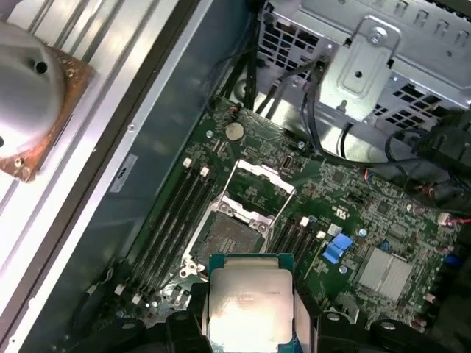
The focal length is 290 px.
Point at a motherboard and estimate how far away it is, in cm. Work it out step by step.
Location: (249, 187)
Edge pixels: (157, 200), (419, 330)
Size in the image = √((419 - 157)² + (330 - 200)²) = 292 px
Real size ≈ 30.8 cm
Distance = focal length × real size / size in the image = 290 × 30.8 / 292 = 30.6 cm
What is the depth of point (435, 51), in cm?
24.2
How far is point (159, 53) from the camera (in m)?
0.17
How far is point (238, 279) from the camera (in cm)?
14.9
